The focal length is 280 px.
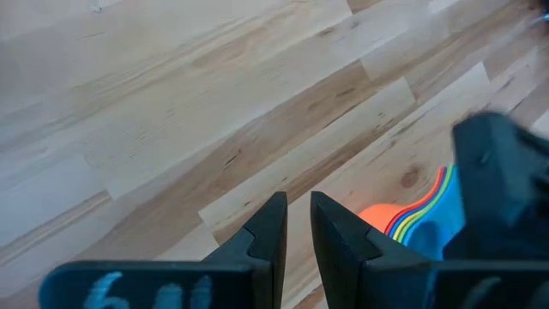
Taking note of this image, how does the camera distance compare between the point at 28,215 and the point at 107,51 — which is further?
the point at 107,51

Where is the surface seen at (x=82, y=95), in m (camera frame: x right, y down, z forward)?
(-0.148, -0.047, 0.210)

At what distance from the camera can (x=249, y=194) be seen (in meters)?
0.257

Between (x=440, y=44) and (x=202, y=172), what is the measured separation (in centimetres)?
33.8

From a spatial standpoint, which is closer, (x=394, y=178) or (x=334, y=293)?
(x=334, y=293)

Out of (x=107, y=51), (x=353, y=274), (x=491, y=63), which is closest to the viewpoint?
(x=353, y=274)

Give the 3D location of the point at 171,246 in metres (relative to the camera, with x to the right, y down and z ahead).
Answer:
(-0.088, 0.075, 0.231)

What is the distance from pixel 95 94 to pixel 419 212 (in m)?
0.290

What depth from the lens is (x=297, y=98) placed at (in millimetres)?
277

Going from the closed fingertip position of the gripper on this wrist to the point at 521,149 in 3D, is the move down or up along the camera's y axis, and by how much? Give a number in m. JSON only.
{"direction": "up", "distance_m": 0.022}

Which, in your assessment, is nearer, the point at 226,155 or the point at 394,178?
the point at 226,155

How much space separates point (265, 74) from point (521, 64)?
41.8 cm

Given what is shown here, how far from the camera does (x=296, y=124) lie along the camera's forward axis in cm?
27.7

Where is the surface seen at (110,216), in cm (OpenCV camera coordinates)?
(-13.0, 4.7, 21.5)

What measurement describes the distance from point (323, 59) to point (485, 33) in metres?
0.277

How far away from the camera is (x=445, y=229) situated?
256 millimetres

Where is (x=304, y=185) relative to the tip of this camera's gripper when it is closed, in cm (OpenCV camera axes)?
(1.8, 1.0, 16.8)

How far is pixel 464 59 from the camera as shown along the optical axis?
37.2 centimetres

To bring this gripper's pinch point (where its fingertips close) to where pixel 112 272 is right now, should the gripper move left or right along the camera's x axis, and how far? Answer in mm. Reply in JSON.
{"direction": "left", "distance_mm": 31}

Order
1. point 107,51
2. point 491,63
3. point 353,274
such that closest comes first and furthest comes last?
1. point 353,274
2. point 107,51
3. point 491,63

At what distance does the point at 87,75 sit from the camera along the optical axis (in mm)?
212

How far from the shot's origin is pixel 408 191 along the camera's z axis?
32.9 cm

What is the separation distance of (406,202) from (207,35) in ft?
0.920

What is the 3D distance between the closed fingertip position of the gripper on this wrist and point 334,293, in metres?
0.038

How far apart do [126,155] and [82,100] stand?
0.170 ft

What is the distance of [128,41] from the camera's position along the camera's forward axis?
0.223 metres

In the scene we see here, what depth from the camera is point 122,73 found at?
0.724ft
